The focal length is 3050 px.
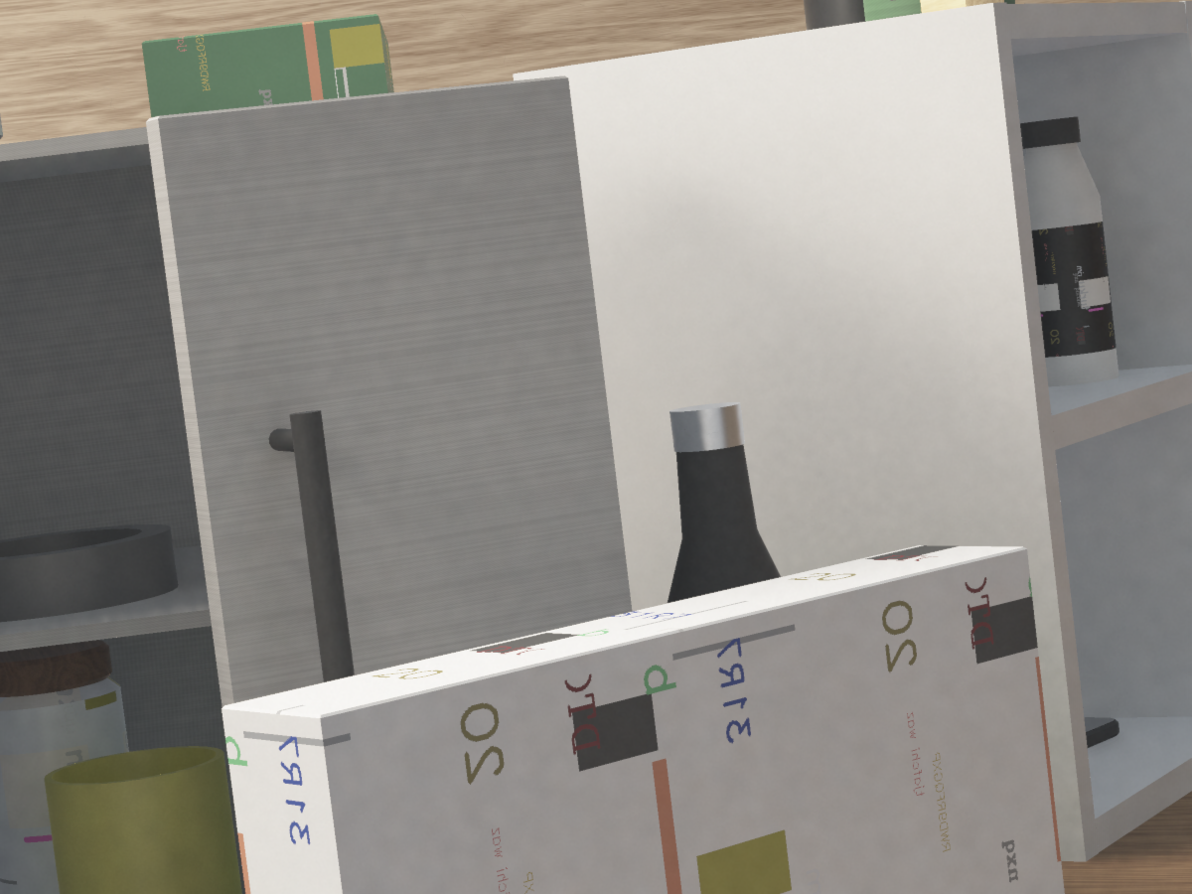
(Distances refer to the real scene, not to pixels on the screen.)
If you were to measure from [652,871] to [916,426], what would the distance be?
1.620 ft

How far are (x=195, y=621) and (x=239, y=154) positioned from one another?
7.35 inches

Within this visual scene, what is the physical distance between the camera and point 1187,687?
161.0cm

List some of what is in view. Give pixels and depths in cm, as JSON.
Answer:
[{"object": "box", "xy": [268, 66], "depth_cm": 117.6}]

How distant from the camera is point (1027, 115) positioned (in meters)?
1.614

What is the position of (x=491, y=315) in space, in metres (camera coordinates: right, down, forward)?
(-0.038, -0.048, 1.107)

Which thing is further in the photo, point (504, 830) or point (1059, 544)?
point (1059, 544)

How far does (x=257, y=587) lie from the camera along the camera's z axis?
3.514 feet

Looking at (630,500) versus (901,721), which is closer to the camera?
(901,721)

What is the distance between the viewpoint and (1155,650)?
5.302 ft

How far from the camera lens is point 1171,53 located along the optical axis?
1570 mm

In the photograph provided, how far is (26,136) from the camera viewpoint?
428.8cm

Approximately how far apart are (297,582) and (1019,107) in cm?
67.1

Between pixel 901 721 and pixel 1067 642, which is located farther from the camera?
pixel 1067 642

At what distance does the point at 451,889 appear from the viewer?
2.922ft

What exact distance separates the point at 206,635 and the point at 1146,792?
45.1cm

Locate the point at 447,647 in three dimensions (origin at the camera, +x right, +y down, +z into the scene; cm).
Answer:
(-5.4, 7.2, 110.2)

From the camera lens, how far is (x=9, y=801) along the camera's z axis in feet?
4.246
